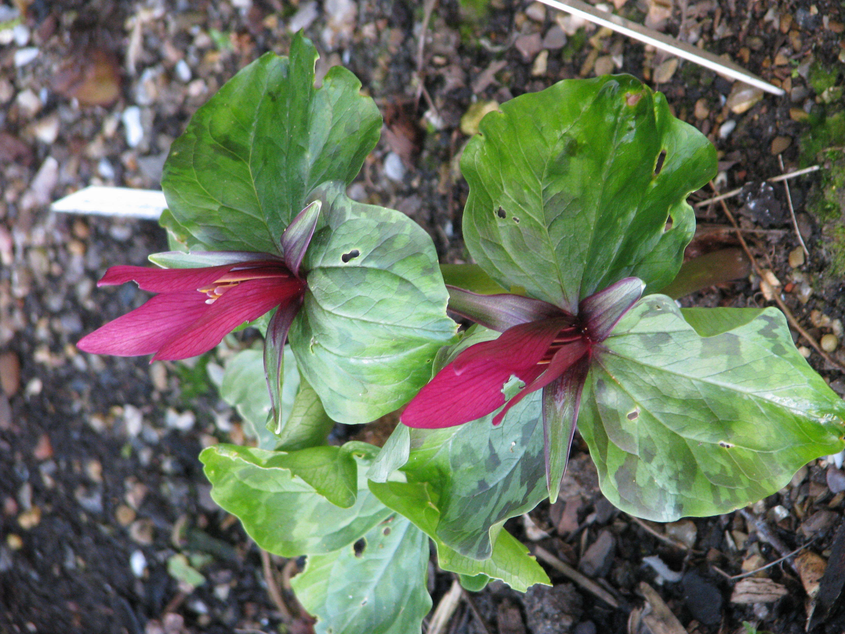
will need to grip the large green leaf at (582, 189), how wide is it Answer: 0.064 meters
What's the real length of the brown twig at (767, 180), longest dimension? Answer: 0.041 meters
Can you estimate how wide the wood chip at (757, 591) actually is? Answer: 0.008 meters
